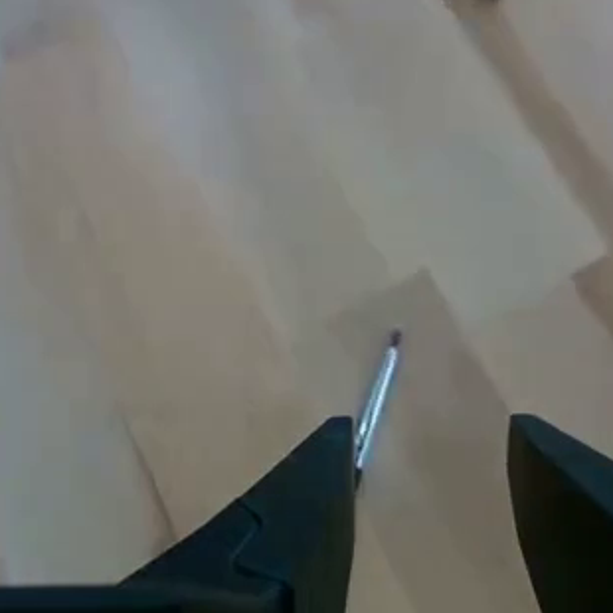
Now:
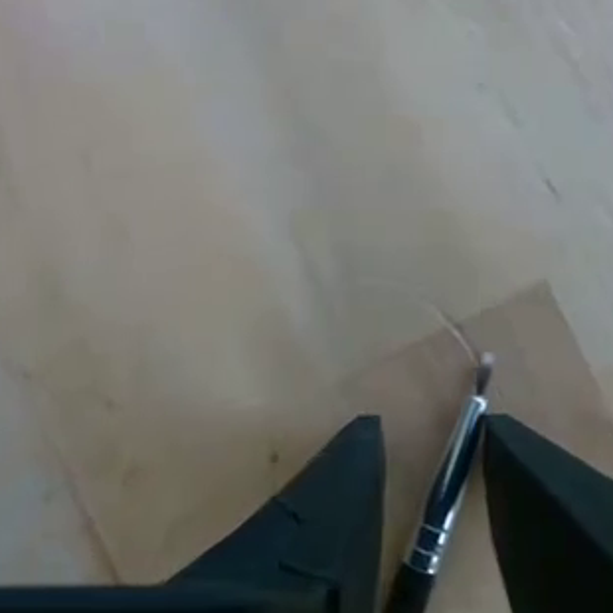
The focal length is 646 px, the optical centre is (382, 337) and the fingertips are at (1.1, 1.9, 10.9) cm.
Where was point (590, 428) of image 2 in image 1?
[467, 366]
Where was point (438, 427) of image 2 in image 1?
[364, 369]
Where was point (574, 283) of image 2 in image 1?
[446, 265]
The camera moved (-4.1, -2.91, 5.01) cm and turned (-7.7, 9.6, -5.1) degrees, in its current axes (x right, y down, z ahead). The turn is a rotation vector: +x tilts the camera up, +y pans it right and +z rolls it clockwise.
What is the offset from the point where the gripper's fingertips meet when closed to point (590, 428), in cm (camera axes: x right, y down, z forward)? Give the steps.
In image 1: (467, 366)
Lens distortion: small
Without the rotation = (467, 366) rotated by (7.7, -9.6, 5.1) degrees = (359, 282)
Parallax in x = 359 - 590 = -231 px
Pixels from centre = 359 - 382 = -23 px
Depth = (focal length * move right - pixels from centre * move ahead) / parallax = (646 * (-4.1) - (-23) * 5.01) / (-231) = (-2648.6 - (-115.23)) / (-231) = -2533.37 / (-231) = 11.0 cm
Right of the camera = (x - centre x) * depth / focal length = (590 - 382) * 11.0 / 646 = 3.5 cm
Down from the camera = (y - centre y) * depth / focal length = (428 - 337) * 11.0 / 646 = 1.5 cm
Offset = (right, down, depth) - fingertips = (3.5, 1.5, 11.0) - (1.1, 1.9, 10.9) = (2.4, -0.4, 0.1) cm
Would closing now pinch that exact spot? maybe
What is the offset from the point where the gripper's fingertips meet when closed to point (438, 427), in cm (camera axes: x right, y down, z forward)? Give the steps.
In image 1: (364, 369)
Lens distortion: small
Without the rotation = (364, 369) rotated by (7.7, -9.6, 5.1) degrees = (255, 275)
Parallax in x = 255 - 438 = -183 px
Pixels from centre = 255 - 382 = -127 px
Depth = (focal length * move right - pixels from centre * move ahead) / parallax = (646 * (-4.1) - (-127) * 5.01) / (-183) = (-2648.6 - (-636.27)) / (-183) = -2012.33 / (-183) = 11.0 cm
Right of the camera = (x - centre x) * depth / focal length = (438 - 382) * 11.0 / 646 = 1.0 cm
Down from the camera = (y - centre y) * depth / focal length = (427 - 337) * 11.0 / 646 = 1.5 cm
Offset = (right, down, depth) - fingertips = (1.0, 1.5, 11.0) - (1.1, 1.9, 10.9) = (-0.1, -0.4, 0.1) cm
Would closing now pinch that exact spot? yes
